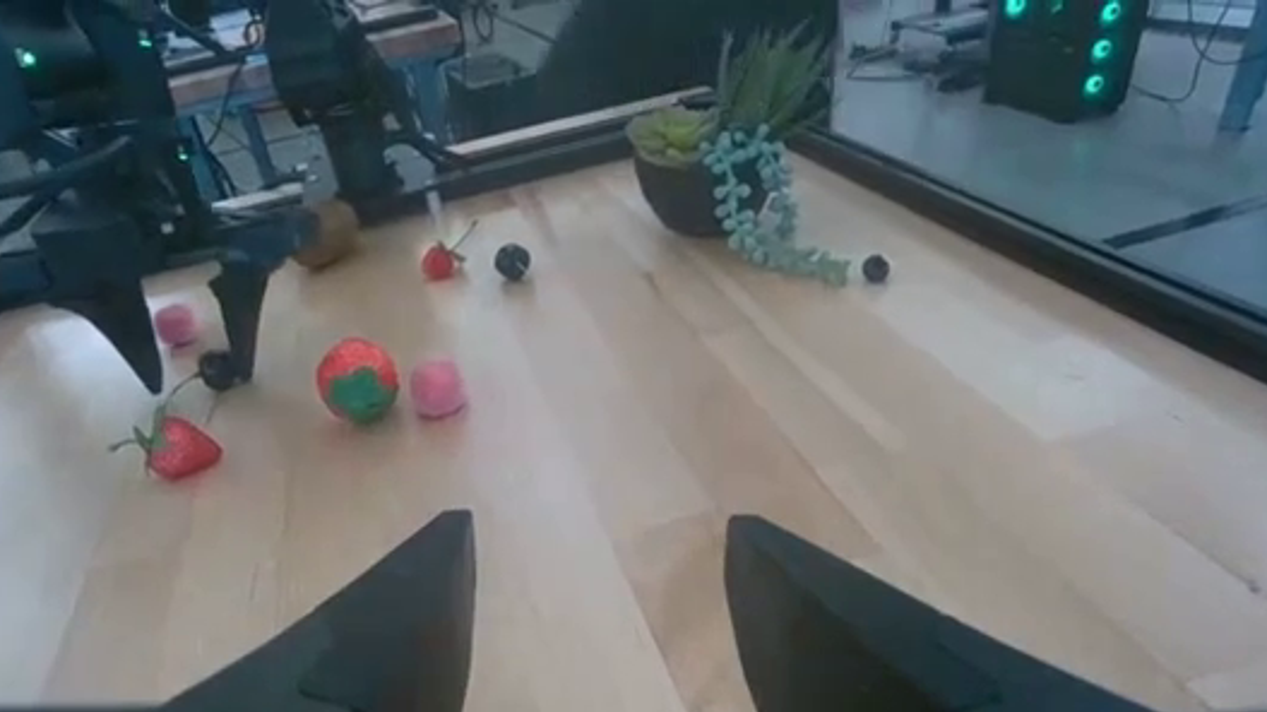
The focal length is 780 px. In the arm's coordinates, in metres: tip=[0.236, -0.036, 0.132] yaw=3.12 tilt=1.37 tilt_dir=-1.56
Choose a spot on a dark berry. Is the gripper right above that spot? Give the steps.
Dark berry: pixel (515, 260)
Spot straight below the gripper: below the image
Gap right in the image ~ -0.042 m
Gap up in the image ~ 0.427 m
Image right, in the arm's axes = (cos(yaw), sin(yaw)) = (cos(3.12), sin(3.12)) = (-1.000, 0.022)
Image up, in the arm's axes = (-sin(yaw), cos(yaw)) = (-0.022, -1.000)
Move = gap right * image right + gap up * image up = -0.042 * (-1.000, 0.022) + 0.427 * (-0.022, -1.000) = (0.033, -0.428) m
New position = tip + move = (0.236, -0.036) + (0.033, -0.428) = (0.269, -0.464) m
Length of the move = sqrt(0.033**2 + (-0.428)**2) = 0.429 m
Lined up (within 0.02 m)? 0.429 >= 0.02, so no
